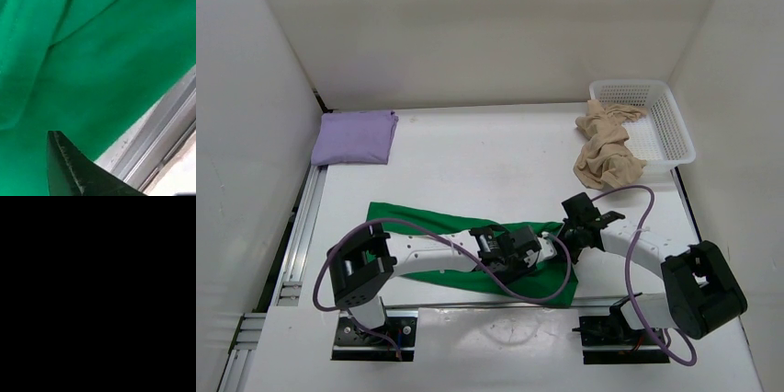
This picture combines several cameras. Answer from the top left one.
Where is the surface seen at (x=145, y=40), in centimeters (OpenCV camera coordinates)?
(1.8, -2.3, 15.7)

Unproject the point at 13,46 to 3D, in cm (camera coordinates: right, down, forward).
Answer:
(-3.5, -2.1, 14.8)

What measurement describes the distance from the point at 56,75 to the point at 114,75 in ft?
0.08

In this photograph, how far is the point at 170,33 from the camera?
6.17 inches

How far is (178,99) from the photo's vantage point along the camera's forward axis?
178 mm

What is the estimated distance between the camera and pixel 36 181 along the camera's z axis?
0.618ft

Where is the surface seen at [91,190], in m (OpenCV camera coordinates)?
(-0.002, 0.021, 0.085)

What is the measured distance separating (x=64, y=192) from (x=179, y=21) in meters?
0.09

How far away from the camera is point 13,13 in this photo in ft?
0.46

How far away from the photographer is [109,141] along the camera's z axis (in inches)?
7.09

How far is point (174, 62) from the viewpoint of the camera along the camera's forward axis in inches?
6.43

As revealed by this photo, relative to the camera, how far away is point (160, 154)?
0.19 metres

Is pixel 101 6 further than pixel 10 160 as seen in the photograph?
No

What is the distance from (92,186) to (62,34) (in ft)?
0.26

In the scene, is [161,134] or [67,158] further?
[161,134]

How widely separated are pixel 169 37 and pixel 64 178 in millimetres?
84

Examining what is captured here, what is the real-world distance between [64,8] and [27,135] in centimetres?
6.3

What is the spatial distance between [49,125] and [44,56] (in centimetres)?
3.6

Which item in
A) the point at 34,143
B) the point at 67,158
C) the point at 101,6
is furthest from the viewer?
the point at 34,143

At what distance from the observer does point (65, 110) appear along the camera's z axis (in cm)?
16.9

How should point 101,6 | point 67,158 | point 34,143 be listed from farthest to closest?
point 34,143 > point 101,6 > point 67,158

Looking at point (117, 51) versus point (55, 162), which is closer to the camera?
point (55, 162)

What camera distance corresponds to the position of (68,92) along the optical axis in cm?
16.5
